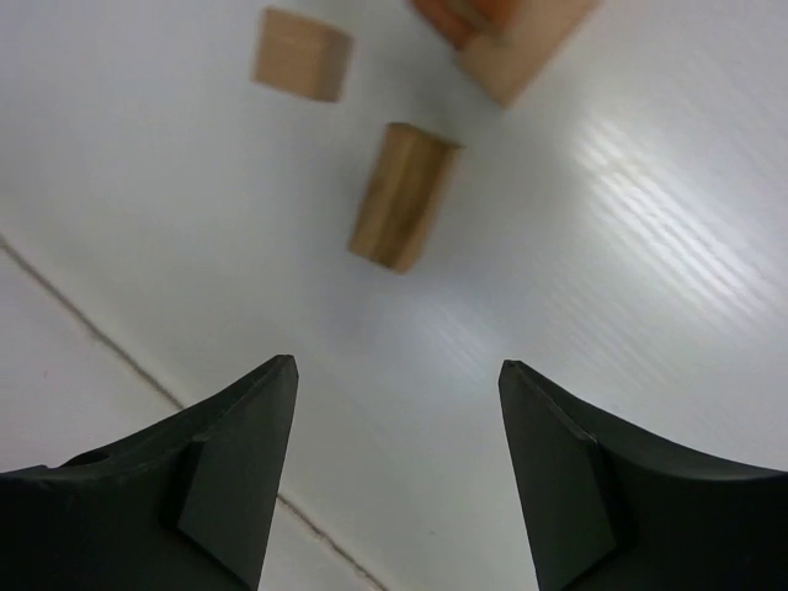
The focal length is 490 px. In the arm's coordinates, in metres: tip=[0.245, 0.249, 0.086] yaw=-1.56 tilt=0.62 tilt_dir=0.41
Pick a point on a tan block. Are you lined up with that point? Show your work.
Tan block: pixel (398, 212)
Going straight down, the gripper lands at: (449, 288)
Error right in the image ≈ -0.018 m
Error up in the image ≈ 0.040 m
Image right, in the arm's axes = (cos(yaw), sin(yaw)) = (cos(-1.56), sin(-1.56)) = (0.011, -1.000)
Image up, in the arm's axes = (-sin(yaw), cos(yaw)) = (1.000, 0.011)
Move = error right × image right + error up × image up = -0.018 × (0.011, -1.000) + 0.040 × (1.000, 0.011) = (0.040, 0.018) m
Target = tip + move = (0.245, 0.249) + (0.040, 0.018) = (0.285, 0.267) m
Distance to move = √(0.040² + 0.018²) = 0.044 m
Lined up (within 0.02 m)? 0.044 ≥ 0.02, so no
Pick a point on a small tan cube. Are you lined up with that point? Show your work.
Small tan cube: pixel (302, 52)
Going straight down, the gripper lands at: (449, 288)
Error right in the image ≈ -0.058 m
Error up in the image ≈ 0.105 m
Image right, in the arm's axes = (cos(yaw), sin(yaw)) = (cos(-1.56), sin(-1.56)) = (0.011, -1.000)
Image up, in the arm's axes = (-sin(yaw), cos(yaw)) = (1.000, 0.011)
Move = error right × image right + error up × image up = -0.058 × (0.011, -1.000) + 0.105 × (1.000, 0.011) = (0.104, 0.059) m
Target = tip + move = (0.245, 0.249) + (0.104, 0.059) = (0.349, 0.308) m
Distance to move = √(0.104² + 0.059²) = 0.120 m
Lined up (within 0.02 m)? 0.120 ≥ 0.02, so no
